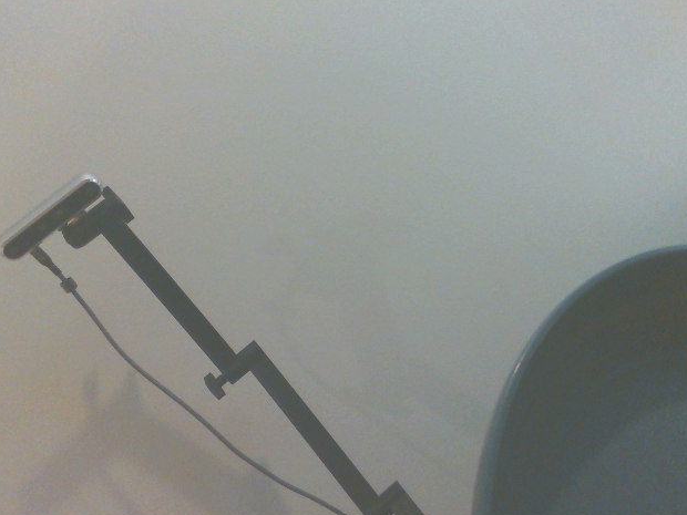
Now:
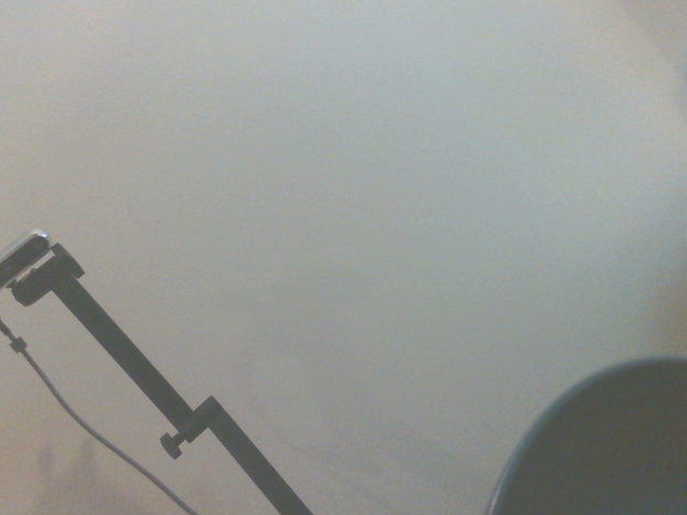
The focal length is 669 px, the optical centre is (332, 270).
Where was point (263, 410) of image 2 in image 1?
[299, 351]
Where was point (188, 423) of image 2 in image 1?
[232, 366]
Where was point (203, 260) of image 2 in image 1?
[245, 202]
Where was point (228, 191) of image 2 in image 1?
[272, 130]
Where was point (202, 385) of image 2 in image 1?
[241, 325]
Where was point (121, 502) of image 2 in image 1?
[163, 431]
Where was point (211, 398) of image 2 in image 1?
[253, 343]
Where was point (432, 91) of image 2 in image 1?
[489, 31]
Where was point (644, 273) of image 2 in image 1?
[685, 233]
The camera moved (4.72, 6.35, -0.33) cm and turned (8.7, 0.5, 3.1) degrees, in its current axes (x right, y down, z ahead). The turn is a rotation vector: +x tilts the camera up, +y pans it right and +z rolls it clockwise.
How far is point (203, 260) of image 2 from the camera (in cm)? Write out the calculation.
In image 1: (245, 202)
Lens distortion: small
Without the rotation = (245, 202) rotated by (-8.7, -0.5, -3.1) degrees = (239, 309)
Shift in y = 309 - 260 = 49 px
Pixels from centre = 309 - 270 = 39 px
Depth = (focal length × move down - pixels from centre × move ahead) / shift = (669 × 6.35 - 39 × (-0.33)) / 49 = (4248.15 - (-12.87)) / 49 = 4261.02 / 49 = 87.0 cm
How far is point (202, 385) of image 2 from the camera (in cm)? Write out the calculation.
In image 1: (241, 325)
Lens distortion: small
Without the rotation = (241, 325) rotated by (-8.7, -0.5, -3.1) degrees = (239, 435)
Shift in y = 435 - 385 = 50 px
Pixels from centre = 435 - 270 = 165 px
Depth = (focal length × move down - pixels from centre × move ahead) / shift = (669 × 6.35 - 165 × (-0.33)) / 50 = (4248.15 - (-54.45)) / 50 = 4302.6 / 50 = 86.1 cm
